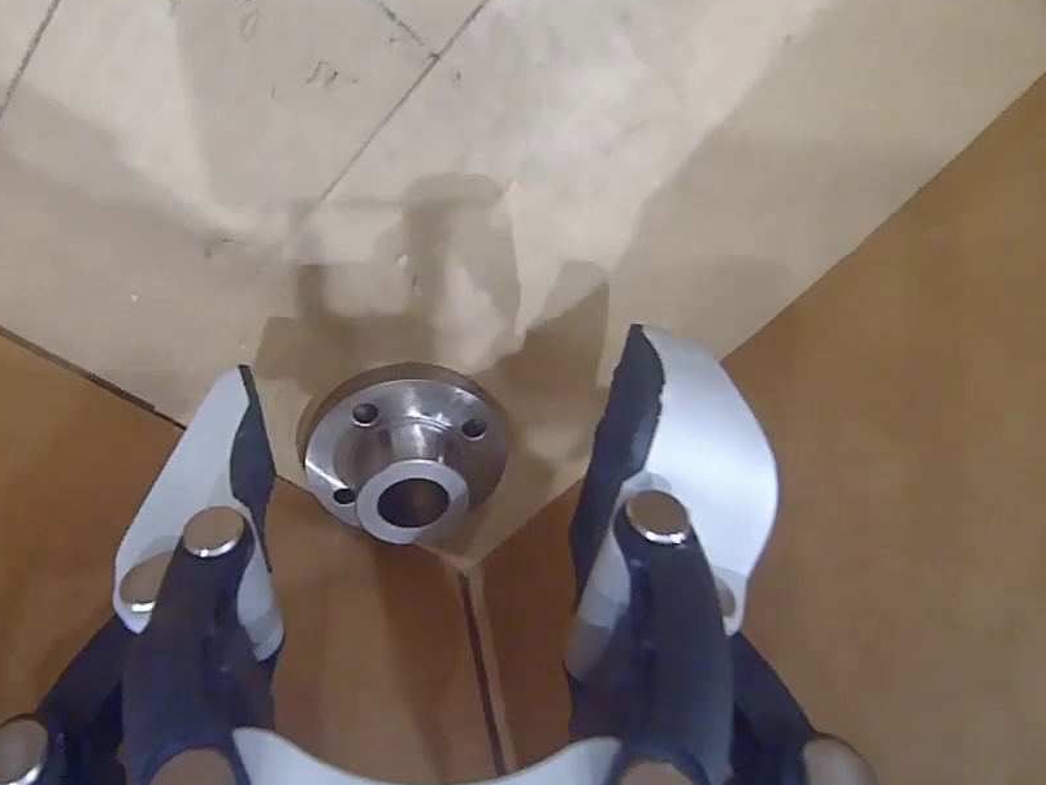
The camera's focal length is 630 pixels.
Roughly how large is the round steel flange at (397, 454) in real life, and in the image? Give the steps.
Real size ≈ 5.4 cm
Edge pixels: (332, 513), (474, 387)
Apparent size = sqrt((474 - 332)^2 + (513 - 387)^2) = 190 px
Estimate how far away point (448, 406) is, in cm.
16.5
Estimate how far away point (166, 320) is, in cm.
14.9
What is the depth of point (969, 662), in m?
0.11
